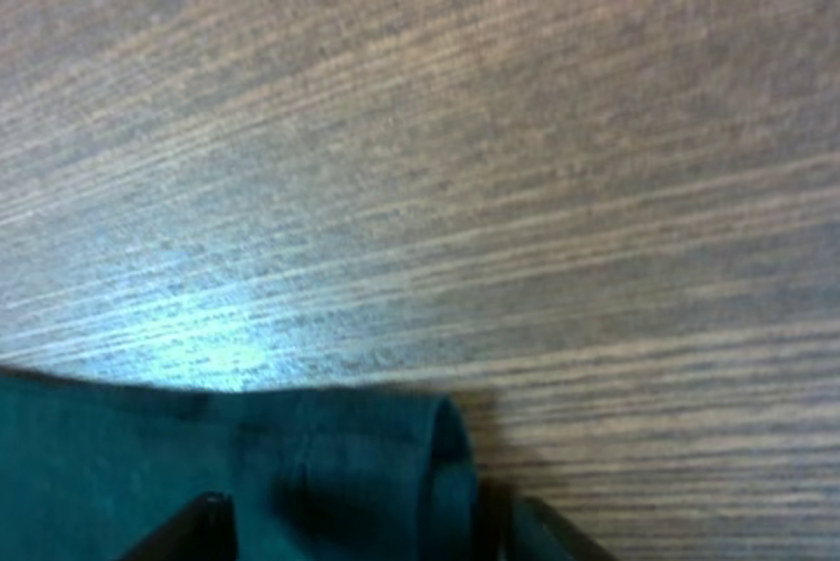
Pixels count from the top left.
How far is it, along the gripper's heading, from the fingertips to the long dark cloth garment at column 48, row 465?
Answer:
roughly 39 mm
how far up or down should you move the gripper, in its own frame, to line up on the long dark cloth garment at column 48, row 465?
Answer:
down 22 mm
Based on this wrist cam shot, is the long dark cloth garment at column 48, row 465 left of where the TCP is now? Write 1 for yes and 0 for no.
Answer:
1
